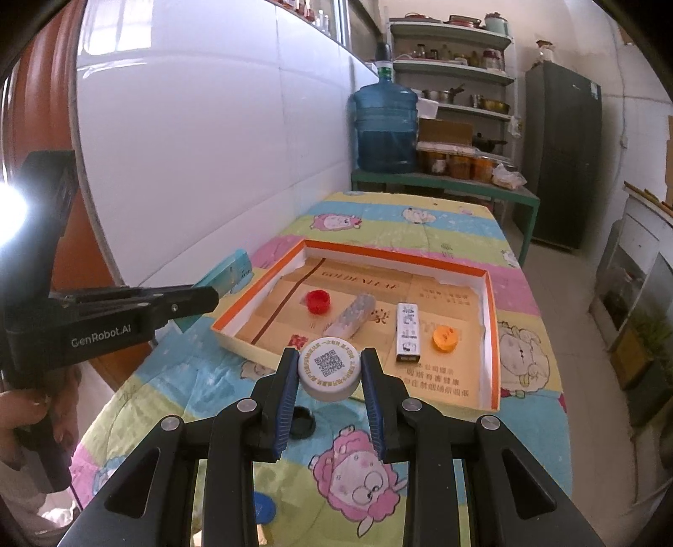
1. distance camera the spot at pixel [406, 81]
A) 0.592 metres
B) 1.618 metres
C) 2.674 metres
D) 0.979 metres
B
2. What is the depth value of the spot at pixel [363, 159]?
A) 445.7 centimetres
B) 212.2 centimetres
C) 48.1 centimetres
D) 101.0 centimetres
D
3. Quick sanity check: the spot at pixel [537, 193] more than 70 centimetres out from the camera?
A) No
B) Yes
B
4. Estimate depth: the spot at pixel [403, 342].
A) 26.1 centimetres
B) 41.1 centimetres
A
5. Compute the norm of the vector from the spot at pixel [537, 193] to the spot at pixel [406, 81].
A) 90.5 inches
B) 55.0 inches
B
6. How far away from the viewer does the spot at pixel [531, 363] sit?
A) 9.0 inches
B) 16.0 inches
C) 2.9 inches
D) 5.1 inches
A
